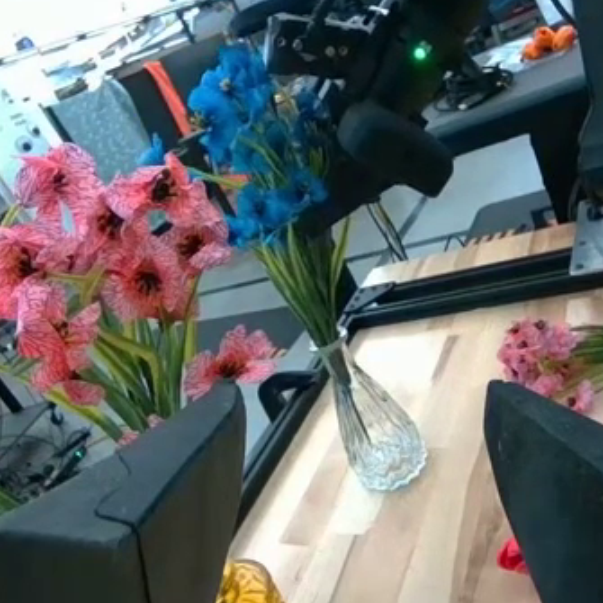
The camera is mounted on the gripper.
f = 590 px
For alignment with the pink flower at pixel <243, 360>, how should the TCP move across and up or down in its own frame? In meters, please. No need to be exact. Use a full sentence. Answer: To center the pink flower at pixel <243, 360> on the tool axis, the gripper moves 0.04m left and 0.04m down.
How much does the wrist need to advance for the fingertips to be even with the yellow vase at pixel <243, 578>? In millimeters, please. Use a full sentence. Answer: The forward offset of the yellow vase at pixel <243, 578> from the gripper's fingertips along the gripper's pointing direction is 194mm.
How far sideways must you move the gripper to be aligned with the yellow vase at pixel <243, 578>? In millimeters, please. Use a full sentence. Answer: The lateral offset of the yellow vase at pixel <243, 578> from the gripper fingertips is 57mm left.
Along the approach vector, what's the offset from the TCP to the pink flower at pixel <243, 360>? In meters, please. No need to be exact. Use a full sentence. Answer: Measured along the approach axis, the fingertips are short of the pink flower at pixel <243, 360> by 0.09m.
